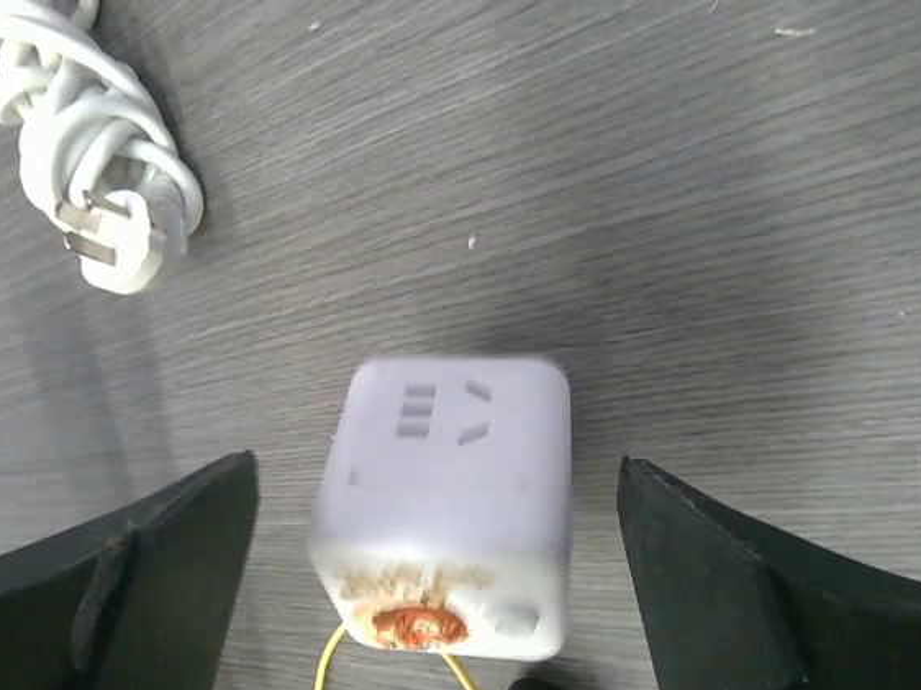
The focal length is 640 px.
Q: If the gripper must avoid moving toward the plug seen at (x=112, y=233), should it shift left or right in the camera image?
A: right
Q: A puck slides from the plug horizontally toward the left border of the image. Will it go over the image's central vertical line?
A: no
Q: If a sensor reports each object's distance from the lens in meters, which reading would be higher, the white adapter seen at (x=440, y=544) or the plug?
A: the plug
